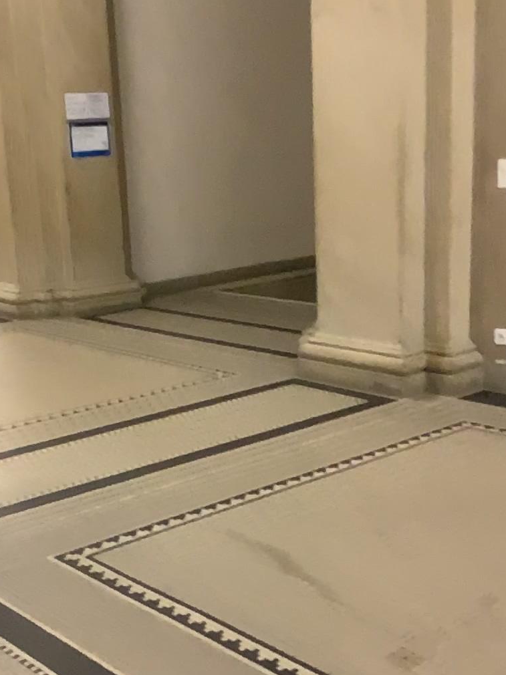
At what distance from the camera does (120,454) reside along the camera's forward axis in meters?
4.77

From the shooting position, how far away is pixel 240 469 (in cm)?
456

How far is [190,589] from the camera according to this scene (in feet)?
11.2

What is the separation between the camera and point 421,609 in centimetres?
325

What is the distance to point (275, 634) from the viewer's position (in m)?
3.10

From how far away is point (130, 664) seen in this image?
2953 millimetres

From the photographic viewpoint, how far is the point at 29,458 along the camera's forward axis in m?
4.75

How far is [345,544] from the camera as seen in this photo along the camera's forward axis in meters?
3.75

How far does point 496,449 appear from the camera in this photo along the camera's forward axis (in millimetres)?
4705
